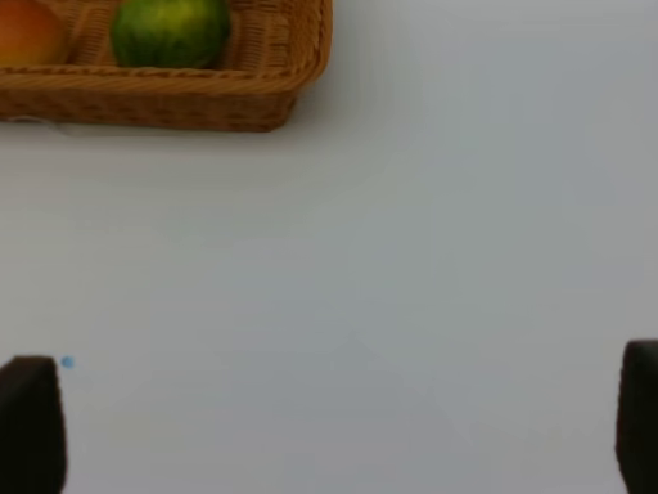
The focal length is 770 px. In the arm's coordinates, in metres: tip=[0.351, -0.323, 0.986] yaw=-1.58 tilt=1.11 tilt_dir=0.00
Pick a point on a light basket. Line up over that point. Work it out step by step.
Light basket: at (111, 95)
Where the gripper would land: below the image
Error right in the image ≈ -0.139 m
Error up in the image ≈ 0.320 m
Image right, in the arm's axes = (cos(yaw), sin(yaw)) = (cos(-1.58), sin(-1.58)) = (-0.009, -1.000)
Image up, in the arm's axes = (-sin(yaw), cos(yaw)) = (1.000, -0.009)
Move = error right * image right + error up * image up = -0.139 * (-0.009, -1.000) + 0.320 * (1.000, -0.009) = (0.321, 0.136) m
New position = tip + move = (0.351, -0.323) + (0.321, 0.136) = (0.672, -0.187) m
Distance to move = sqrt(0.321^2 + 0.136^2) = 0.349 m
Lined up to begin with (within 0.02 m)? 0.349 >= 0.02, so no
